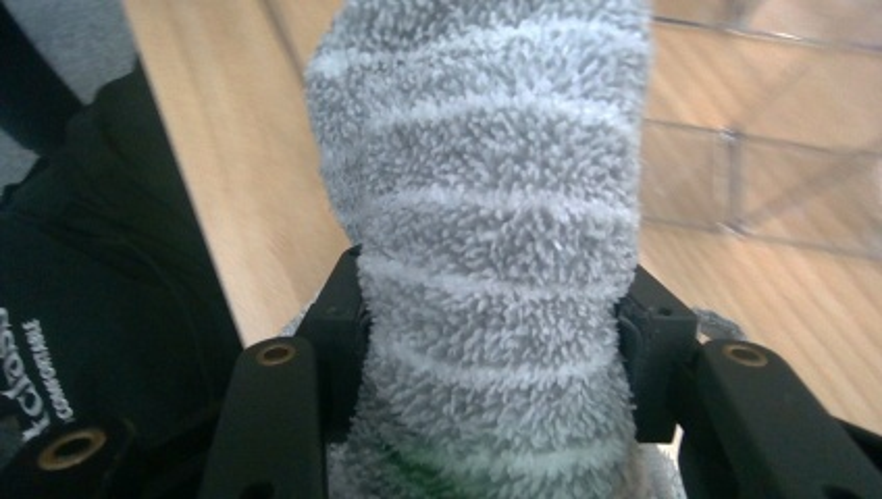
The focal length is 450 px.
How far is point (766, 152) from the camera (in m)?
0.19
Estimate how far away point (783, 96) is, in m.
0.20
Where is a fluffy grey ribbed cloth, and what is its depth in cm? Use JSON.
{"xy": [475, 96], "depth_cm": 6.9}
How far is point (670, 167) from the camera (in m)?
0.19
